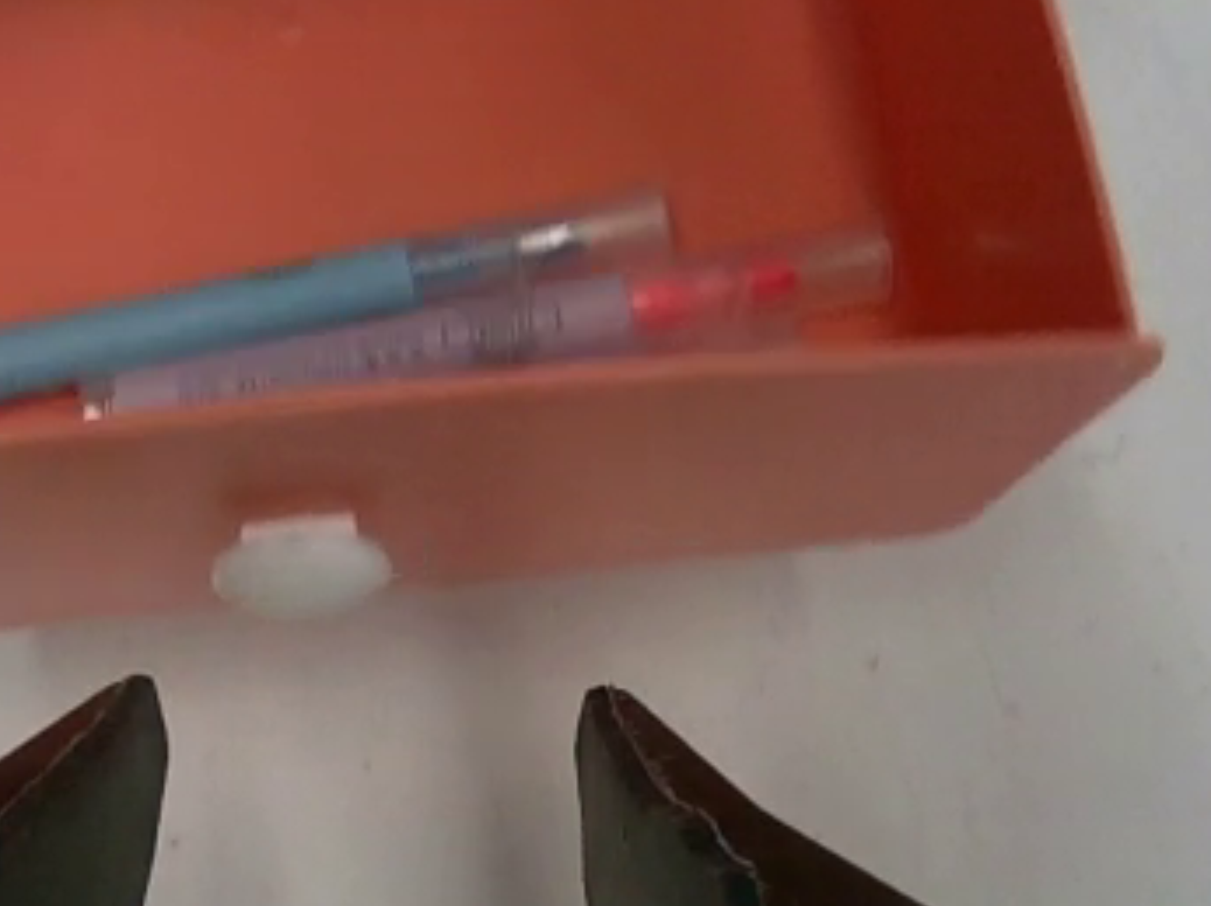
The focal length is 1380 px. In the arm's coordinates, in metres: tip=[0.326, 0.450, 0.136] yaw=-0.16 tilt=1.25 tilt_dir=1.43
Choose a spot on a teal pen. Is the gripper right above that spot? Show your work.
Teal pen: at (8, 362)
Spot straight below the gripper: (425, 870)
Error right in the image ~ -0.055 m
Error up in the image ~ 0.058 m
Image right, in the arm's axes = (cos(yaw), sin(yaw)) = (cos(-0.16), sin(-0.16)) = (0.987, -0.159)
Image up, in the arm's axes = (-sin(yaw), cos(yaw)) = (0.159, 0.987)
Move = error right * image right + error up * image up = -0.055 * (0.987, -0.159) + 0.058 * (0.159, 0.987) = (-0.045, 0.066) m
New position = tip + move = (0.326, 0.450) + (-0.045, 0.066) = (0.281, 0.516) m
Length of the move = sqrt((-0.045)**2 + 0.066**2) = 0.080 m
Lined up (within 0.02 m)? 0.080 >= 0.02, so no
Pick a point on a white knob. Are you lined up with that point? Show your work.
White knob: at (295, 564)
Spot straight below the gripper: (425, 870)
Error right in the image ~ -0.009 m
Error up in the image ~ 0.020 m
Image right, in the arm's axes = (cos(yaw), sin(yaw)) = (cos(-0.16), sin(-0.16)) = (0.987, -0.159)
Image up, in the arm's axes = (-sin(yaw), cos(yaw)) = (0.159, 0.987)
Move = error right * image right + error up * image up = -0.009 * (0.987, -0.159) + 0.020 * (0.159, 0.987) = (-0.006, 0.021) m
New position = tip + move = (0.326, 0.450) + (-0.006, 0.021) = (0.320, 0.471) m
Length of the move = sqrt((-0.006)**2 + 0.021**2) = 0.022 m
Lined up (within 0.02 m)? 0.022 >= 0.02, so no
